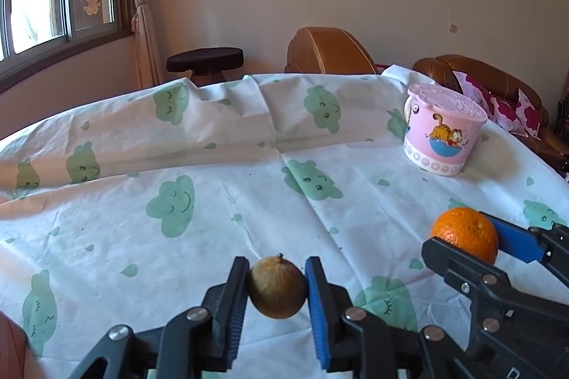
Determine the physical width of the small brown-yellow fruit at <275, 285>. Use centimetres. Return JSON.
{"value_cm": 2.7}
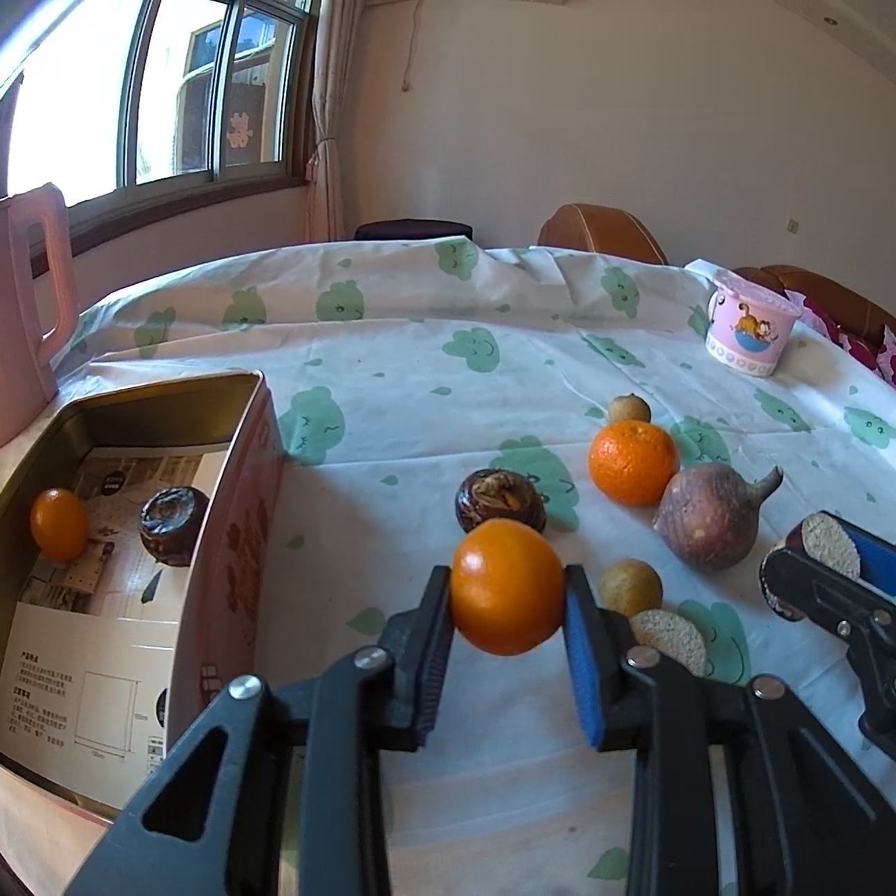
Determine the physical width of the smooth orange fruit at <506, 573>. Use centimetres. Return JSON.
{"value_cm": 3.0}
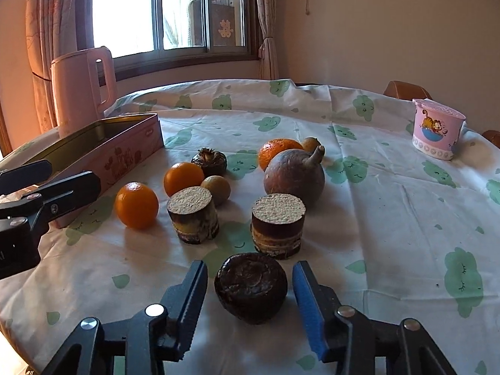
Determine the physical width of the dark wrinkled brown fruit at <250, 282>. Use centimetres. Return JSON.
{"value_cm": 3.5}
